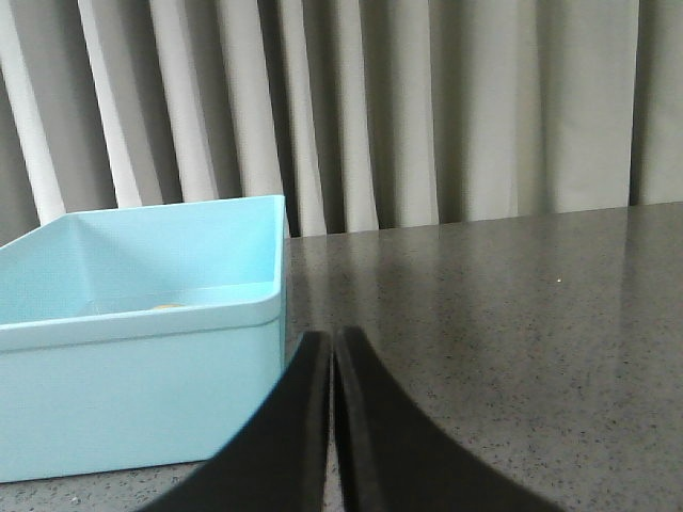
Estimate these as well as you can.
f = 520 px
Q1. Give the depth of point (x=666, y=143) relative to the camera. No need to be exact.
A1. 30in

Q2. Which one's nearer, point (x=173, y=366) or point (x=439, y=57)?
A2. point (x=173, y=366)

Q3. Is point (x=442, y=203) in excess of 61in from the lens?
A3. no

